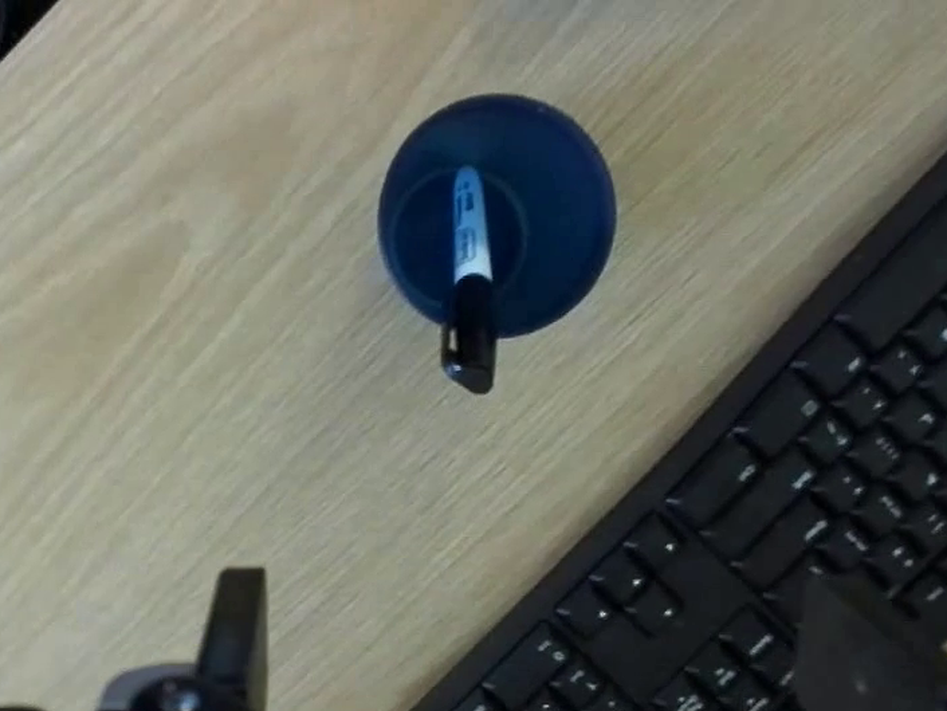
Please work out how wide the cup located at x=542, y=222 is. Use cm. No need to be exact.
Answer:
8 centimetres.
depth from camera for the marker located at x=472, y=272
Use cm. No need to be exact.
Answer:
30 centimetres.
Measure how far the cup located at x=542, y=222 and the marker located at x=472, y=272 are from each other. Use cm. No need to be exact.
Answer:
3 centimetres.
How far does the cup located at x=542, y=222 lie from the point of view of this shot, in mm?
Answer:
311 millimetres.
